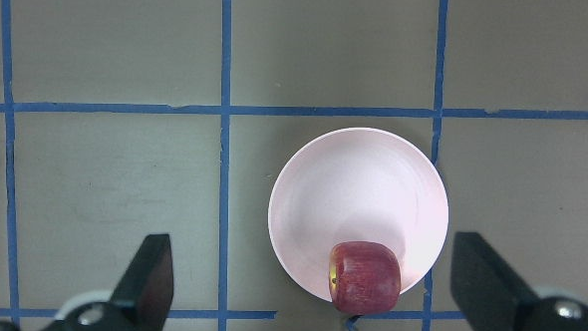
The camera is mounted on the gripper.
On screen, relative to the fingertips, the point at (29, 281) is lower.
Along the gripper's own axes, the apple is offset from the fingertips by 0.07 meters right, 0.17 meters down and 0.27 meters forward.
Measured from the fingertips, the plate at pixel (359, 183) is 0.38 meters away.
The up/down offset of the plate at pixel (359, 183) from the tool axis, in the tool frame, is 0.09 meters down.
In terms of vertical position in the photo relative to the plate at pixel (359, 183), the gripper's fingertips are further down.
